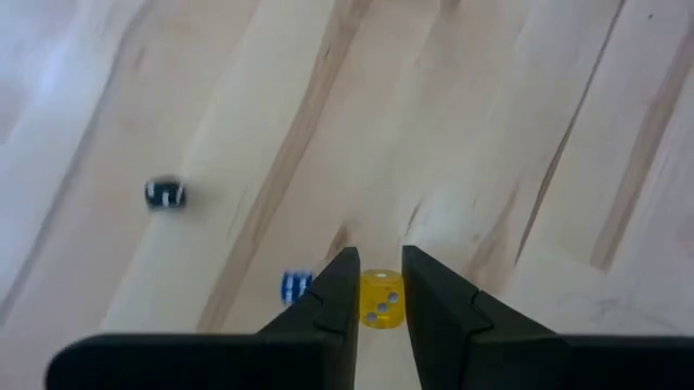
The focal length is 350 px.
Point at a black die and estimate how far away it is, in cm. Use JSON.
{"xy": [164, 194], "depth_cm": 16.4}
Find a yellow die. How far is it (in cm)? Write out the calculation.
Location: (382, 300)
Opposite edges: (382, 270), (382, 328)
Apparent size = 328 - 270 = 58 px
True size ≈ 1.7 cm
Depth = focal length × true size / apparent size = 350 × 1.7 / 58 = 10.3 cm
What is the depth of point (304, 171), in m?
0.178
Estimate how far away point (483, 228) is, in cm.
17.5
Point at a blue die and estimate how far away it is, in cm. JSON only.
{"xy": [295, 284], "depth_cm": 16.1}
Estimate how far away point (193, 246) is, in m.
0.175
